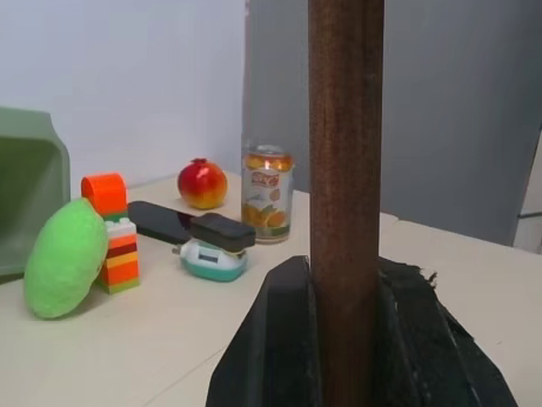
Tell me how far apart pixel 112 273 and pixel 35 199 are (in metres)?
0.139

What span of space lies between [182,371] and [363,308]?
0.300m

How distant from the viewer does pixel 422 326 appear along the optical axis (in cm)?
6.7

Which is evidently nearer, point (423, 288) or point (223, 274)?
point (423, 288)

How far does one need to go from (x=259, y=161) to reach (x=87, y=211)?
21.0 cm

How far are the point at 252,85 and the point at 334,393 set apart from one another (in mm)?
840

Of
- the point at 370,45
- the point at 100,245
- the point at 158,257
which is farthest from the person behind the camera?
the point at 158,257

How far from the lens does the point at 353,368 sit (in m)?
0.079

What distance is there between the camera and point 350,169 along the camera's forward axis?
0.249ft

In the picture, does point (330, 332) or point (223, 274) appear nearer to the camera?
point (330, 332)

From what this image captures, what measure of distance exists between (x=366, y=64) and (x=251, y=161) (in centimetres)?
47.7

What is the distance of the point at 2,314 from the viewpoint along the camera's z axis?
0.401m

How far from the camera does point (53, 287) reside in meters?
0.375

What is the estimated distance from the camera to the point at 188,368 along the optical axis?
34.8cm

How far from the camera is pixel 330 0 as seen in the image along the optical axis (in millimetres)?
74

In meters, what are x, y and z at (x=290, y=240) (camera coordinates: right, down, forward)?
(0.026, 0.048, 0.592)

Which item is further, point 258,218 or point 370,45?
point 258,218

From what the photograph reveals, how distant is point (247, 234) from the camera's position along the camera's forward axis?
465 mm

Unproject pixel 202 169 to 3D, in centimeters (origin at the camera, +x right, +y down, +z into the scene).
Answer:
(-9.3, -4.6, 65.2)

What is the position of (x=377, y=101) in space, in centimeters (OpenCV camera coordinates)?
(1.8, -1.7, 7.7)

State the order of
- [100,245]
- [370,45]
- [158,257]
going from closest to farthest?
[370,45] → [100,245] → [158,257]

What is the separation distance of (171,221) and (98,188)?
179mm

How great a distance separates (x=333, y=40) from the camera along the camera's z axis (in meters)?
0.075
